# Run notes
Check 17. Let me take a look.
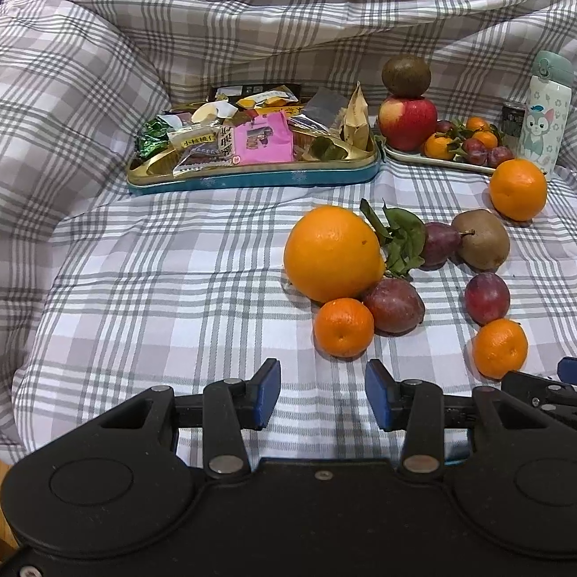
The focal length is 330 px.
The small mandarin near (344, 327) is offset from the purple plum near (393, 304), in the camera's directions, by 3.4 centimetres to the left, 1.4 centimetres down and 1.3 centimetres back.
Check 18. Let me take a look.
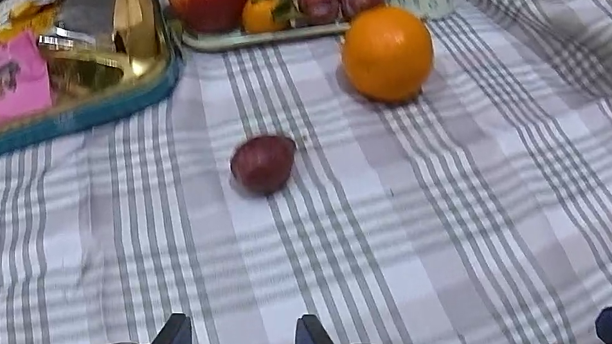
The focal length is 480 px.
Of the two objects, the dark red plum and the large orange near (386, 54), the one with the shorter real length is the dark red plum.
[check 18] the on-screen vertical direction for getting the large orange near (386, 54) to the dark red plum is down
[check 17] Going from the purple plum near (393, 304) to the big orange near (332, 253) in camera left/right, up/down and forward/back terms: 4.2 centimetres to the left, 3.4 centimetres up and 0.8 centimetres back.
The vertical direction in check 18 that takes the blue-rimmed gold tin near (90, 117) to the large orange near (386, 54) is up.
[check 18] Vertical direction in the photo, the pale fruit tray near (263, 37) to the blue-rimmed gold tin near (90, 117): down.
